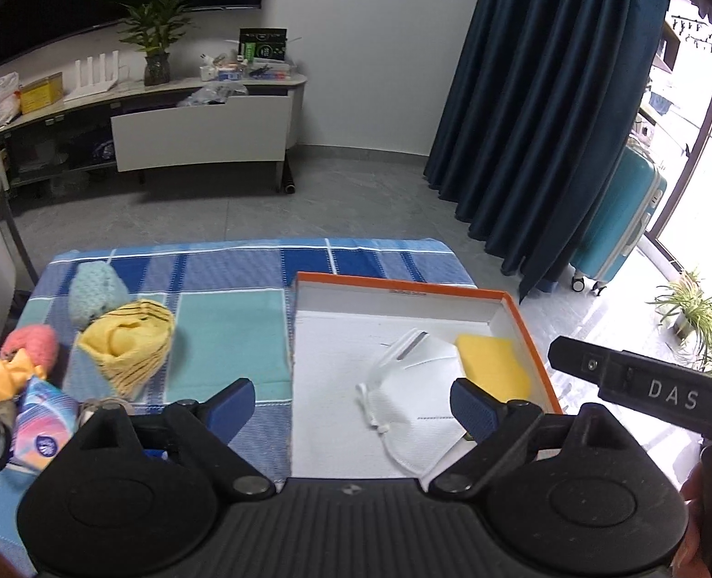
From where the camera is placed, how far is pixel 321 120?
1.512 m

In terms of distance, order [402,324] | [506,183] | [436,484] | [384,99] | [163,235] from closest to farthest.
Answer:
[436,484] → [402,324] → [163,235] → [506,183] → [384,99]

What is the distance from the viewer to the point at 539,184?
3.334 ft

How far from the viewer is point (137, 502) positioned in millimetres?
44

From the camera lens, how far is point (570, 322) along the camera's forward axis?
1079 millimetres

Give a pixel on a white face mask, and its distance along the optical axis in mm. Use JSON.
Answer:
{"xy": [415, 395], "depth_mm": 254}

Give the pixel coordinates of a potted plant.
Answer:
[156, 43]

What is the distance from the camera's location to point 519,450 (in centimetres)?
7.3

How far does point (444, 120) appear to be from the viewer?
1447 millimetres

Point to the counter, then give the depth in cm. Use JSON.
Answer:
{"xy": [227, 313], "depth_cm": 34.0}

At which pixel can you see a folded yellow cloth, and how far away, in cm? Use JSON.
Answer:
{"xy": [126, 350], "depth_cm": 22.5}

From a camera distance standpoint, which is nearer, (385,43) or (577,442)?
(577,442)

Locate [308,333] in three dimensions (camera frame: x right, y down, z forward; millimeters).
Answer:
(-47, 43, 335)

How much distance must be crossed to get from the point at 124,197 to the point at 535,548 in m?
1.545

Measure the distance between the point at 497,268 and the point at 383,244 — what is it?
0.883m

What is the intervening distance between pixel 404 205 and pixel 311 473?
1.304 meters

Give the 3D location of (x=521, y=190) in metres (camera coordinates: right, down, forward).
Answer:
(0.571, -0.345, 1.055)

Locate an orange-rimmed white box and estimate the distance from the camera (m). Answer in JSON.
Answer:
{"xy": [531, 351], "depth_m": 0.299}

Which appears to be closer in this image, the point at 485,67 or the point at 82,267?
the point at 82,267

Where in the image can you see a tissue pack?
[46, 423]

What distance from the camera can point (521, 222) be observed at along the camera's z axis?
42.59 inches

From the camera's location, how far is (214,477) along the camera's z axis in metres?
0.060

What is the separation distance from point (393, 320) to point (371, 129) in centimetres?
149.1
